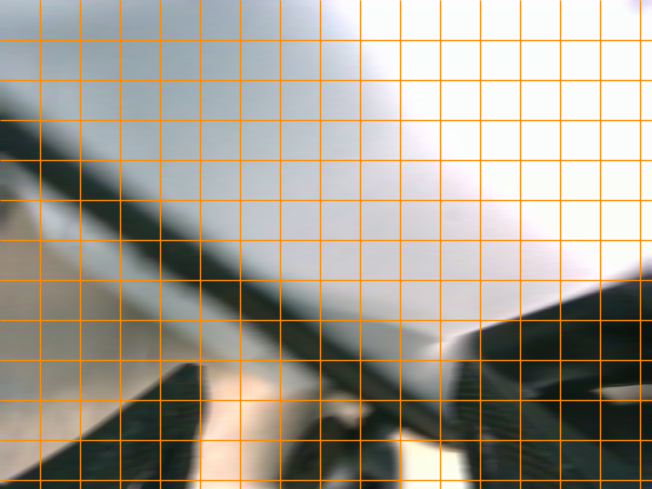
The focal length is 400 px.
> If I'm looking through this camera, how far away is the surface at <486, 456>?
8.2 cm
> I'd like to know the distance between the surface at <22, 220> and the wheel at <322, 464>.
21.8 cm
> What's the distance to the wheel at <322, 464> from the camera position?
21.7 cm
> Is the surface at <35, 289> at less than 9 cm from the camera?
no
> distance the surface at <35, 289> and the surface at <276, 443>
16.2 cm
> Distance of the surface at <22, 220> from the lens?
22.5 cm
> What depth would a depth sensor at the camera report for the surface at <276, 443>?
23.8 cm
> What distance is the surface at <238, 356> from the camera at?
24.8 cm
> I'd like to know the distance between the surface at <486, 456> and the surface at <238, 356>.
19.0 cm
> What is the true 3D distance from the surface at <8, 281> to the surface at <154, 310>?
7.5 cm
